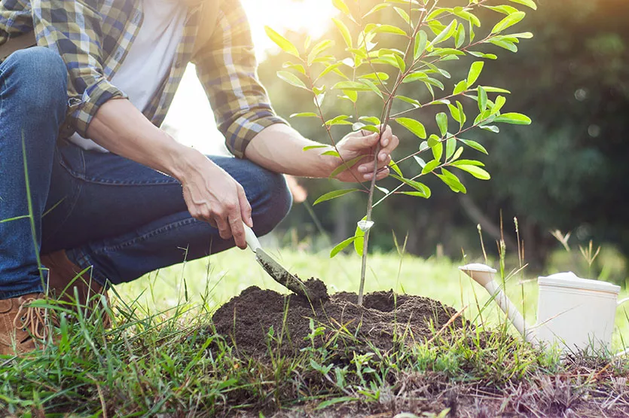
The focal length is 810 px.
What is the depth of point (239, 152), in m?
2.001
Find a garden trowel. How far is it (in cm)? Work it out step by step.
Location: (275, 266)
Edge pixels: (242, 224), (308, 299)
Size in pixels = √((308 − 242)² + (299 − 224)²) = 100 px
Real size ≈ 19.3 cm
Distance from the camera = focal length × real size / size in pixels = 810 × 19.3 / 100 = 156.3 cm
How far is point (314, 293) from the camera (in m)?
1.606
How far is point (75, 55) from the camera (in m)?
1.655
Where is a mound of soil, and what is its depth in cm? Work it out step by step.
Location: (330, 319)
Edge pixels: (215, 321), (461, 319)
Size in pixels = √((461 − 215)² + (321 − 319)²) = 246 px
Real size ≈ 46.7 cm
Distance from the camera = focal length × real size / size in pixels = 810 × 46.7 / 246 = 153.8 cm
